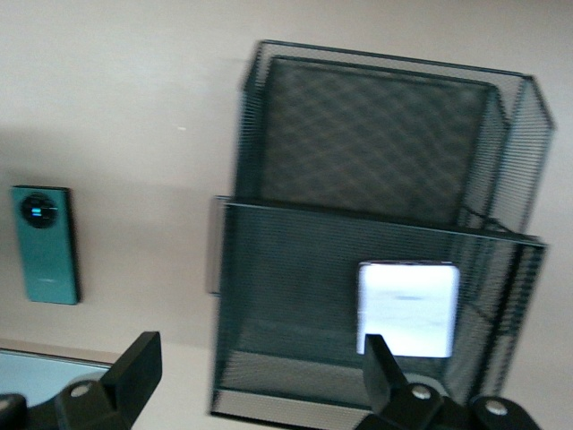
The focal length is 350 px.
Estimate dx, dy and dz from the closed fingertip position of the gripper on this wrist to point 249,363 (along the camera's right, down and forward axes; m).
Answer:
(-0.032, 0.099, 0.209)

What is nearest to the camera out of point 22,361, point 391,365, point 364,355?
point 391,365

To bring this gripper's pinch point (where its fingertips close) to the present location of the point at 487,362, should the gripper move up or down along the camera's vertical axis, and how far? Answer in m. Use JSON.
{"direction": "down", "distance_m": 0.070}

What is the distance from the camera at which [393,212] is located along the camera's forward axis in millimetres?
410

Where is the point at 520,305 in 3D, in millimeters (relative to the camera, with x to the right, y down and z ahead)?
(189, 72, 279)

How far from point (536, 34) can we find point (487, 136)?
115 millimetres

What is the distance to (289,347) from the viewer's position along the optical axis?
0.426 metres

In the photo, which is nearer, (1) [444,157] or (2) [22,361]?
(1) [444,157]

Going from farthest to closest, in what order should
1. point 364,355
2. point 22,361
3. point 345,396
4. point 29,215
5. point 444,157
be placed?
point 22,361, point 29,215, point 444,157, point 345,396, point 364,355

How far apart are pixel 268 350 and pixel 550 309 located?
353 mm

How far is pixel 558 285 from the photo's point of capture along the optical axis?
0.420 metres

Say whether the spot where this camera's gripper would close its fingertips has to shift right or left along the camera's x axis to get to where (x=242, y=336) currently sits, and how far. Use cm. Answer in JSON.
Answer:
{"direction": "left", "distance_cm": 4.6}

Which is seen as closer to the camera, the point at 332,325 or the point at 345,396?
the point at 345,396

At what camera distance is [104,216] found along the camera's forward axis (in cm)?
43.4

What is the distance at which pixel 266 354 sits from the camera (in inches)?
15.62

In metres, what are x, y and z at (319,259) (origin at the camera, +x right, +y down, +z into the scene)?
(0.037, 0.052, 0.424)

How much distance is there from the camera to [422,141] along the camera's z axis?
38.9 cm

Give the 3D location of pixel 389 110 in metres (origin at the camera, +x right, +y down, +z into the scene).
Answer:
(0.112, -0.117, 0.383)

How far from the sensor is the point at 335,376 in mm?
371

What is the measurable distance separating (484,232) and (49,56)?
0.486 meters

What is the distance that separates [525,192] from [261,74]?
25.5cm

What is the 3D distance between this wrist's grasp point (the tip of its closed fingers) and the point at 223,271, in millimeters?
137

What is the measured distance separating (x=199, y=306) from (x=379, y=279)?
26.6cm

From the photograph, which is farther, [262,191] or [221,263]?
[262,191]

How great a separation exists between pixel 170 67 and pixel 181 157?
0.329 ft

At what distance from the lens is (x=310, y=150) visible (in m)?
0.399

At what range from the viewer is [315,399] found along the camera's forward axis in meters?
0.330
